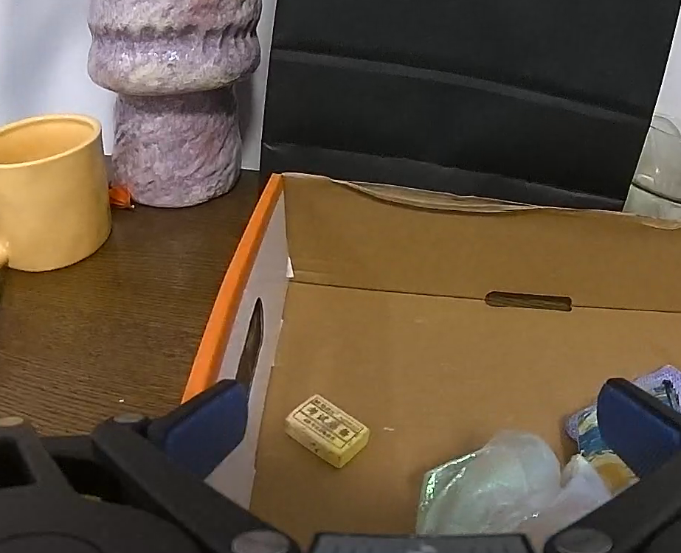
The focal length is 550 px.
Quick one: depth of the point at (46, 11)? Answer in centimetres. It's 44.3cm away.
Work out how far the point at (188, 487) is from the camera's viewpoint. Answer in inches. Around 3.0in.
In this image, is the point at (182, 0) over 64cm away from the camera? no
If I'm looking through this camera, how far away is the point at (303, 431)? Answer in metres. About 0.231m from the camera.
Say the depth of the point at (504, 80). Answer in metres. Around 0.319m.
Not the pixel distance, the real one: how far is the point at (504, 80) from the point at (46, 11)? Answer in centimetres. About 44.0cm.
